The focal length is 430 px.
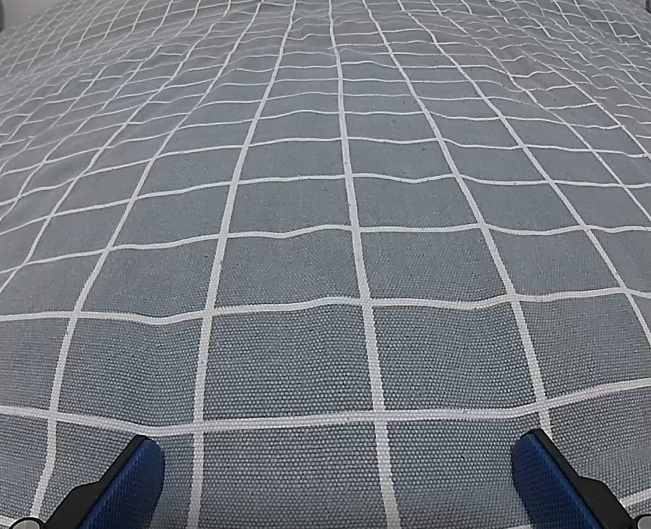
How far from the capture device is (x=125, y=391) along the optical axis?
0.113 m

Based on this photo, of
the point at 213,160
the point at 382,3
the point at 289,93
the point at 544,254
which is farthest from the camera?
the point at 382,3

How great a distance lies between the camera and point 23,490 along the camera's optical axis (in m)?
0.089

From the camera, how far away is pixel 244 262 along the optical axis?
0.483 ft

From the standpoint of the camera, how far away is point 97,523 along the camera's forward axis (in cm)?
6.4

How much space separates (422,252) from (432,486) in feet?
0.263

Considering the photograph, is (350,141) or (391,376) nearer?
(391,376)

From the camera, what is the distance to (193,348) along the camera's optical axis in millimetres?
122

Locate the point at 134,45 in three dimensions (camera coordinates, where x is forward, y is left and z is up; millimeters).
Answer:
(470, 239, 287)

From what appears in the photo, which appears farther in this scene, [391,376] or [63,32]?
[63,32]

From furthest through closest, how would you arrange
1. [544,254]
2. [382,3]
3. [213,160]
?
[382,3], [213,160], [544,254]

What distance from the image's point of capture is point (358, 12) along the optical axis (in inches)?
19.23

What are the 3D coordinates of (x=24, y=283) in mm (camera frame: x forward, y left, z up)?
(147, 122, -3)

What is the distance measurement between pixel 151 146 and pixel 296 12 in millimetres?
379

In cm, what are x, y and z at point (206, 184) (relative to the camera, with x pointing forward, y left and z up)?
(18.8, 5.2, 3.7)

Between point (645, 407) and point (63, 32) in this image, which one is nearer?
point (645, 407)

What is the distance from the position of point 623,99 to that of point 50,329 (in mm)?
458

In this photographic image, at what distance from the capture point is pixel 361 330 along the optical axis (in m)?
0.125

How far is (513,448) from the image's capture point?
0.317 feet

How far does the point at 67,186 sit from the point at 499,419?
0.230 metres

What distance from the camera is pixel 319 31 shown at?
42.0 cm

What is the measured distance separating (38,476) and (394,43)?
0.416 m

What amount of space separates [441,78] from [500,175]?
150 millimetres
